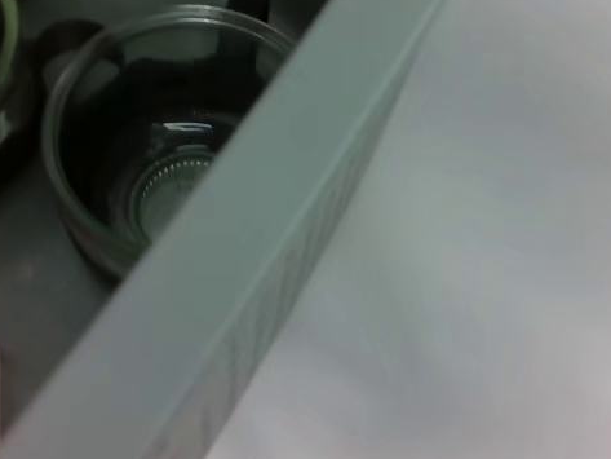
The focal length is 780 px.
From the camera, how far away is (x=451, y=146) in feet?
0.846

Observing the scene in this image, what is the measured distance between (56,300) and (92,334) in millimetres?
166

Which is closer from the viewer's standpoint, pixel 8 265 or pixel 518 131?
pixel 8 265

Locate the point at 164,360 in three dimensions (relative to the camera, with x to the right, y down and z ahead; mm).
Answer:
(-12, 11, 67)

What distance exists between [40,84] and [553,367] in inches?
6.53

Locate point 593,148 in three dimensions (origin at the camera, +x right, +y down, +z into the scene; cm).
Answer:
(9.4, -2.7, 26.3)

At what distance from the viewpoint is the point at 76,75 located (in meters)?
0.200

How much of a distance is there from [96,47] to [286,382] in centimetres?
10.5

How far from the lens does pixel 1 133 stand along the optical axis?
0.669ft

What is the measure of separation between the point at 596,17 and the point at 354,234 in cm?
12.4

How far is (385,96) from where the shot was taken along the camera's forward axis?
8.5 centimetres

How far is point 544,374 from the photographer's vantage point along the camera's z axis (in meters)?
0.232

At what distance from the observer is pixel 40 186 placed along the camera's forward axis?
23.6 centimetres

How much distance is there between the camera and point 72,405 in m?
0.064

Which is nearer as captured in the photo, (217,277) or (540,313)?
(217,277)

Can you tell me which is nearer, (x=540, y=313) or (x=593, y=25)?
(x=540, y=313)

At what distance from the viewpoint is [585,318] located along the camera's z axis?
0.240 m

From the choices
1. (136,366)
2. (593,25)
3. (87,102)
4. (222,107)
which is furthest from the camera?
(593,25)

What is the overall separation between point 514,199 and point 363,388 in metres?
0.079

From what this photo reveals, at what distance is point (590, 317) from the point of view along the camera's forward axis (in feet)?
0.787

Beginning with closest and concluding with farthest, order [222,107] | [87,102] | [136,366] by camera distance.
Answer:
[136,366]
[87,102]
[222,107]

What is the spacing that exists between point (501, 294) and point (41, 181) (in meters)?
0.143

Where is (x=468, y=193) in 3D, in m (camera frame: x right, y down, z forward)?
(0.051, -0.012, 0.252)
